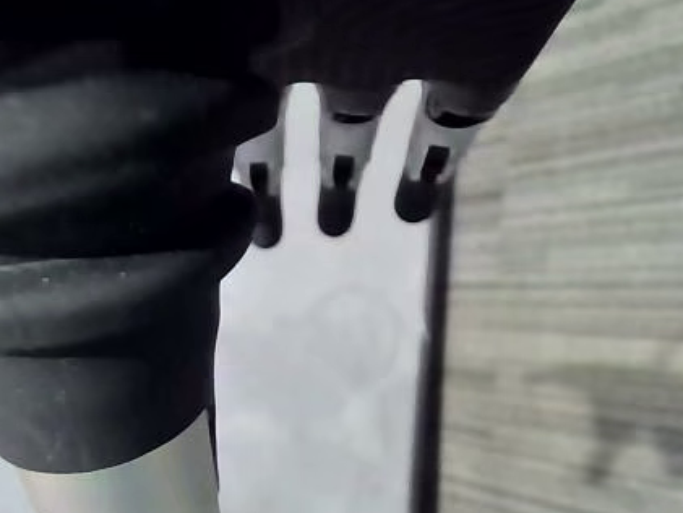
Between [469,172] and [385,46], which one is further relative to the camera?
[469,172]

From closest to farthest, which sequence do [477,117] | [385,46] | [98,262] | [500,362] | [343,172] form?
[98,262] < [385,46] < [477,117] < [343,172] < [500,362]

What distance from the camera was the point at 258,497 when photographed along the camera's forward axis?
390mm

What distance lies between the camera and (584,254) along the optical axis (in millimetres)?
564

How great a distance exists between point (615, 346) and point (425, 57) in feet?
1.781

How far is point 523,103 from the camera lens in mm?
629

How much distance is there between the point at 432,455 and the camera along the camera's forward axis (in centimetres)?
60.4

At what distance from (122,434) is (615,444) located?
0.583m

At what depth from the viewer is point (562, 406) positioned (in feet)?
1.829

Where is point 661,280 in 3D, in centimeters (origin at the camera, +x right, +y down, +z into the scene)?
(32.0, 2.5, 51.8)

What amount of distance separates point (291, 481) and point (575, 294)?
1.214ft

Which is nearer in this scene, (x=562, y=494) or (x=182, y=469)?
(x=182, y=469)

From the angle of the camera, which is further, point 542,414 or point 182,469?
point 542,414

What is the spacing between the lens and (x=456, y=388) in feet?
2.088

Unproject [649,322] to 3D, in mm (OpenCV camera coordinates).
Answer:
(312, 68, 519)

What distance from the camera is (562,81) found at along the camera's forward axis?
60.3 cm

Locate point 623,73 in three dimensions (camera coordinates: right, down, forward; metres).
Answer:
(0.300, -0.193, 0.563)

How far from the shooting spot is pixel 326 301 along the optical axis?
0.466 meters

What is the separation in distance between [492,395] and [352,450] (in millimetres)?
211

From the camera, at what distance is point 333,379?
0.468 metres

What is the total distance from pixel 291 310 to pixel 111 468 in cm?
36.8

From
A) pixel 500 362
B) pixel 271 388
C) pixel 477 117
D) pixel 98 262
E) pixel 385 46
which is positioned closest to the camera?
pixel 98 262

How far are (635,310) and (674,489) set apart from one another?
0.580ft
